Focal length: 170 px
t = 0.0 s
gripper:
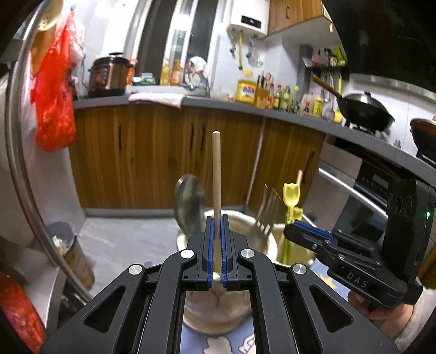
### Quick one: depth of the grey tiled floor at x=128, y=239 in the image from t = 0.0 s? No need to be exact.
86 centimetres

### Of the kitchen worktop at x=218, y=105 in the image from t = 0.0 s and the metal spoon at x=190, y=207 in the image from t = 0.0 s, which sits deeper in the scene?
the kitchen worktop

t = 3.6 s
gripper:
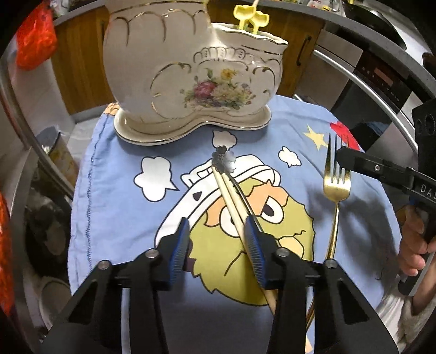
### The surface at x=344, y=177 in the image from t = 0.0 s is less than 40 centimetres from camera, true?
no

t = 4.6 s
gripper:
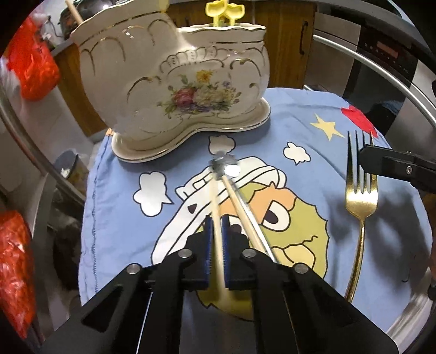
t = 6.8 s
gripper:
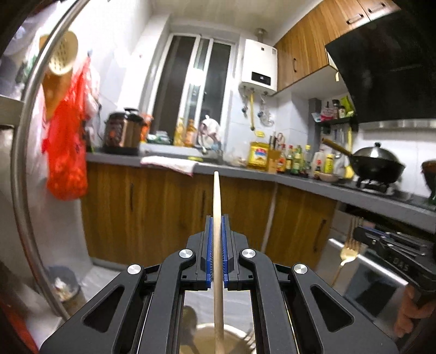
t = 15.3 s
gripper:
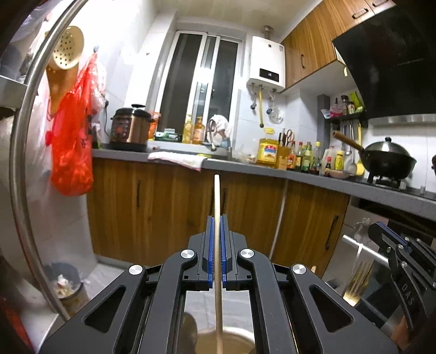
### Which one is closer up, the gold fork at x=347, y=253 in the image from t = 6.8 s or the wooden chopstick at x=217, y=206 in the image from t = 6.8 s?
the wooden chopstick

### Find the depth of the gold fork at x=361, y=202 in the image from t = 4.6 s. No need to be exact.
9 centimetres

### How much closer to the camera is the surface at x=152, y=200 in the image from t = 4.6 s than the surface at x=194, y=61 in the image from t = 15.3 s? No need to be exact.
128 centimetres

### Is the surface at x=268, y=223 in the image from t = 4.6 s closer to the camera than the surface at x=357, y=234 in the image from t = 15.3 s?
yes

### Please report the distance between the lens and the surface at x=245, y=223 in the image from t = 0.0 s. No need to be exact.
16 centimetres

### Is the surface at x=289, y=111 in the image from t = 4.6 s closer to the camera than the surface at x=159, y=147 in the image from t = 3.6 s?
no

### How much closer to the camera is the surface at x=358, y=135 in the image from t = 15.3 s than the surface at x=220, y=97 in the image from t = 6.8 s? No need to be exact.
75 centimetres

